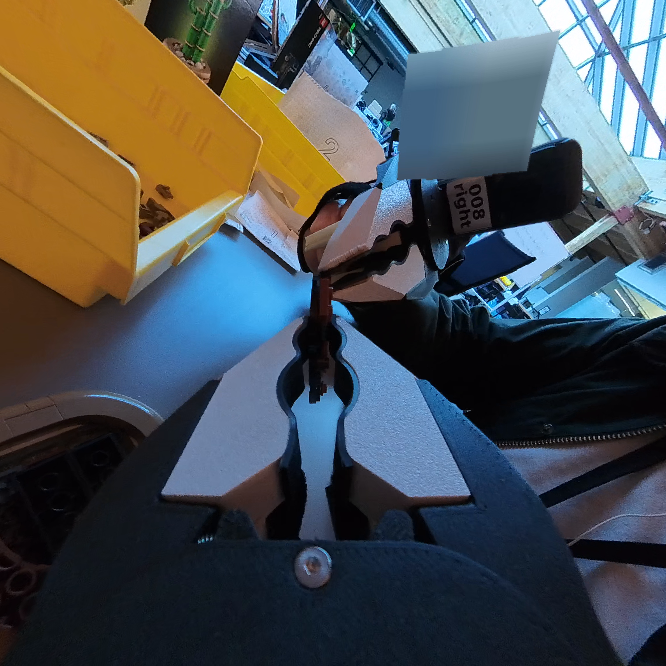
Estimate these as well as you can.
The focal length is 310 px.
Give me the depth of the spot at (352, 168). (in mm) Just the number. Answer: 612
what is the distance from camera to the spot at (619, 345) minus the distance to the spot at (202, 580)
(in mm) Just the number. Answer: 296
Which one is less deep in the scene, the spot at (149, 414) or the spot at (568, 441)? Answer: spot at (149, 414)
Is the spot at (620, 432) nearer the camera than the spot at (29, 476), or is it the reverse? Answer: spot at (29, 476)
